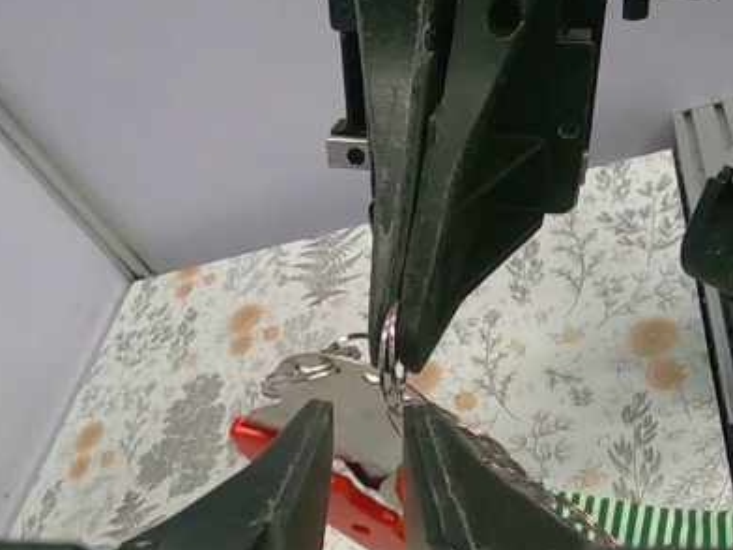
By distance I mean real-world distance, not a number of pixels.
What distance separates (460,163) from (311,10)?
0.65m

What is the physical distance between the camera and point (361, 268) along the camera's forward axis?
2.669 ft

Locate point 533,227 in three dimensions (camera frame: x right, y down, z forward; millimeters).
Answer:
(47, -13, 206)

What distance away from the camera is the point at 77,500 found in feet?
2.45

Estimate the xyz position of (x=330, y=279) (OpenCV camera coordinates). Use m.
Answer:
(-0.041, 0.006, 0.822)

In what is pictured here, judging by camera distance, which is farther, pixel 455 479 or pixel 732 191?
pixel 732 191

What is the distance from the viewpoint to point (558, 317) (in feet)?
2.10

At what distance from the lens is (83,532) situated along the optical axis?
71.0cm

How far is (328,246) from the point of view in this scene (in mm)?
872

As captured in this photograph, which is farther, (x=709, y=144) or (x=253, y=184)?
(x=253, y=184)

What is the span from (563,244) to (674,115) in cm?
20.5

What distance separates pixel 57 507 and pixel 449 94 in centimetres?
74.1

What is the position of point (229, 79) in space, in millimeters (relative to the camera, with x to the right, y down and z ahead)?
(-153, -217, 831)

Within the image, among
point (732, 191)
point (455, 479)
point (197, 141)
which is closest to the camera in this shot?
point (455, 479)

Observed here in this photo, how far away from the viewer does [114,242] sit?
101.9 cm

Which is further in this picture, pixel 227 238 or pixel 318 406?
pixel 227 238

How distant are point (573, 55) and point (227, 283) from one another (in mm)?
758

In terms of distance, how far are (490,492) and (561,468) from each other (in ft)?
1.56

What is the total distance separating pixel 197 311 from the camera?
0.90 meters

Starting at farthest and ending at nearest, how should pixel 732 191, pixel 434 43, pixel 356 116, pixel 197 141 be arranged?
pixel 197 141 → pixel 732 191 → pixel 356 116 → pixel 434 43

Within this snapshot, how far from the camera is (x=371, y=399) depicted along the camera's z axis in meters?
0.16

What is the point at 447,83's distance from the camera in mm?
164

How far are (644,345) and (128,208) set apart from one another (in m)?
0.70
